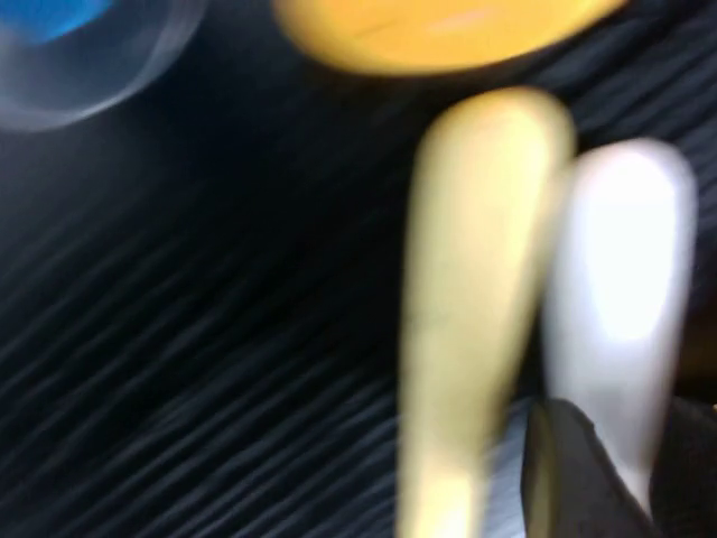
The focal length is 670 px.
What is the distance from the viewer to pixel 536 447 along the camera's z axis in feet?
0.332

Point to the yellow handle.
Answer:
(476,315)

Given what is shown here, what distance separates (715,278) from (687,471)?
0.048m

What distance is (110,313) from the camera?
13.0 cm

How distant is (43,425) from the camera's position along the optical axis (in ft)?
0.435

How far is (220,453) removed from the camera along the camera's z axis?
136mm

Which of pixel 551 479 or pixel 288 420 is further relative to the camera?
pixel 288 420

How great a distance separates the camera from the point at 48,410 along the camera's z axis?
132 mm

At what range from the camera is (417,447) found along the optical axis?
13.5 cm

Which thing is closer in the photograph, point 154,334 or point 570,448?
point 570,448

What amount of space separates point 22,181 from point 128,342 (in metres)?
0.035

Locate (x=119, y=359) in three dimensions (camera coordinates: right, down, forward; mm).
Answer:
(-45, 16, 131)

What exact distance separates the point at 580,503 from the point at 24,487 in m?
0.108

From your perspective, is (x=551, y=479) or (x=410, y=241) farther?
(x=410, y=241)

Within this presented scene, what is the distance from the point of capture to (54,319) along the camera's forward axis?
0.129 meters

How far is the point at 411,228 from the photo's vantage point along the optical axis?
0.129 metres

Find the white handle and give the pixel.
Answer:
(622, 270)

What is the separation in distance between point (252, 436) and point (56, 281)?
4.8cm

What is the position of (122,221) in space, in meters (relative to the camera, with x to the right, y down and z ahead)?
(-0.043, -0.011, 0.127)
